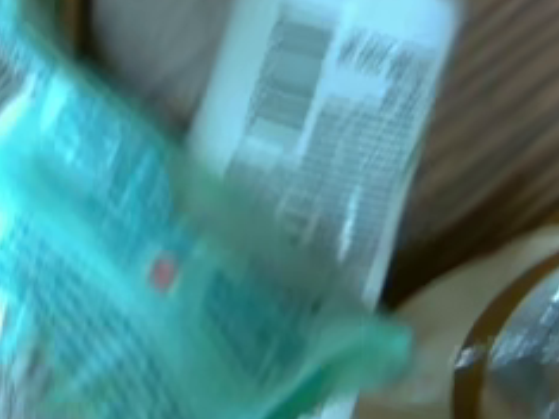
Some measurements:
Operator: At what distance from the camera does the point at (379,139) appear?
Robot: That's 0.167 meters.
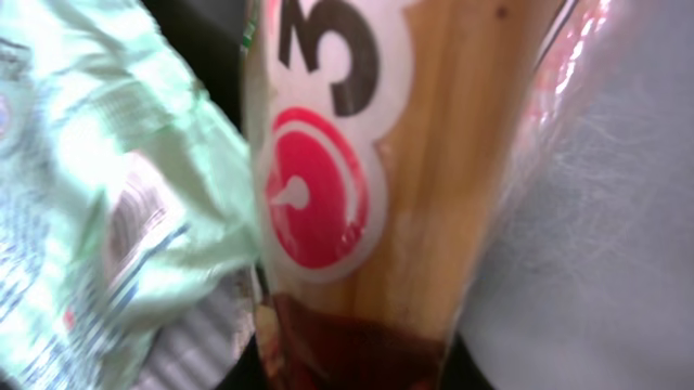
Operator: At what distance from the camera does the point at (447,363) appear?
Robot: That's 0.062 meters.
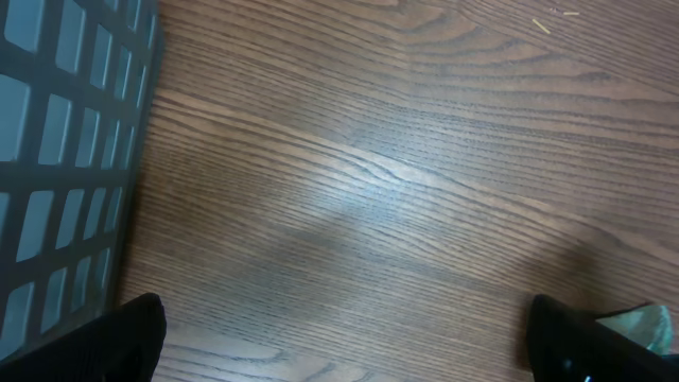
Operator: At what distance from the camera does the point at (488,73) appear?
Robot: That's 0.275 meters.
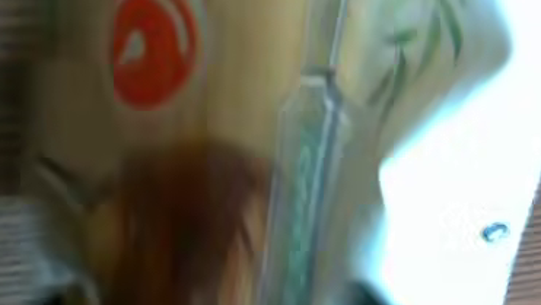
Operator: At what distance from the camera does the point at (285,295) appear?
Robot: That's 0.077 meters.
